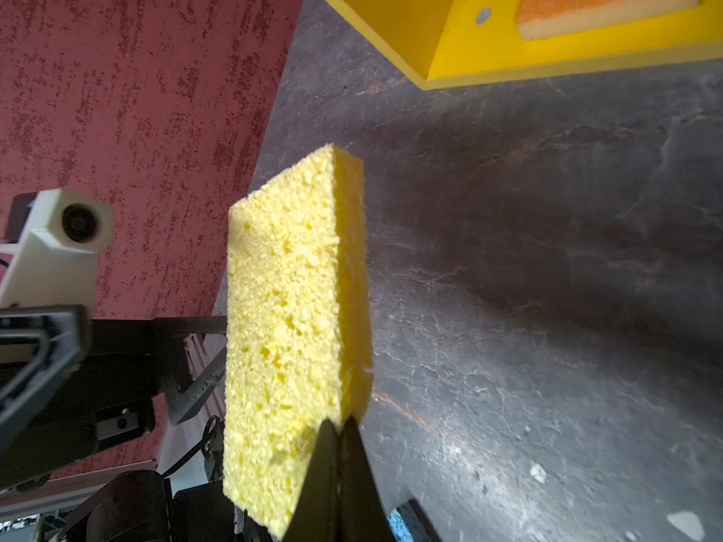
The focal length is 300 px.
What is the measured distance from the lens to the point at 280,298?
0.105 metres

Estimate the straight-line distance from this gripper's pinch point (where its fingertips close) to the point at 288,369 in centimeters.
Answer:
2.3

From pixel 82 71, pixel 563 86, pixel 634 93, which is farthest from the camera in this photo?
pixel 82 71

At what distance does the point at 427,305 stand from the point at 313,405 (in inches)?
5.51

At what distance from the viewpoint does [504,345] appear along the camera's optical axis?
7.11 inches

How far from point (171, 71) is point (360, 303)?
0.504m

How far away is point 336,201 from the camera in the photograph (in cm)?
9.2

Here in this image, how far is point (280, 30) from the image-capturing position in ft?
1.593

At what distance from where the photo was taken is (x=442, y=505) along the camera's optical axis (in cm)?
19.1

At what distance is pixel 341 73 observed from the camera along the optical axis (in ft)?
1.102

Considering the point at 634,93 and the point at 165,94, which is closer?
the point at 634,93

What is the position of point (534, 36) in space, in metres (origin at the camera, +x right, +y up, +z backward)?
(0.094, 0.121, -0.175)

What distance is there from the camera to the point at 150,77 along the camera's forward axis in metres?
0.396

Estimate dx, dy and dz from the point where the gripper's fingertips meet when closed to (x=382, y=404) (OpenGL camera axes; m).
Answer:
(0.025, -0.045, -0.137)

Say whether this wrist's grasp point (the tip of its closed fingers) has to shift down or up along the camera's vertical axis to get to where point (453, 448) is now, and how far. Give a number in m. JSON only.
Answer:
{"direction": "down", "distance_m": 0.051}

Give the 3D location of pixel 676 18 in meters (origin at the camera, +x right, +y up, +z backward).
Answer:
(0.133, 0.101, -0.141)

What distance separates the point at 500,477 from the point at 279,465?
13.0 cm

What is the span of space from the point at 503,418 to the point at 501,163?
14.0 centimetres

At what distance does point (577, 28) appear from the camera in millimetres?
161

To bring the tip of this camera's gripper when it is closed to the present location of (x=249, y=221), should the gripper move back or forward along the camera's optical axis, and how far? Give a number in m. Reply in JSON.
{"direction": "forward", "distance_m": 0.028}

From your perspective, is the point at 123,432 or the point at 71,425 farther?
the point at 123,432

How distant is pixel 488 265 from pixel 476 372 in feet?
0.197

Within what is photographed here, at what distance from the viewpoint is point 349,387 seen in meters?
0.087

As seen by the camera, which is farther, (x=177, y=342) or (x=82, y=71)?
(x=82, y=71)

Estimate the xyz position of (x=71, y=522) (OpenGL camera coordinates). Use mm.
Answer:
(-258, -210, -249)

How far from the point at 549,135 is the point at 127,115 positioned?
50.2 centimetres

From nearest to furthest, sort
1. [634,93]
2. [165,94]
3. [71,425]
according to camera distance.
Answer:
[71,425] < [634,93] < [165,94]
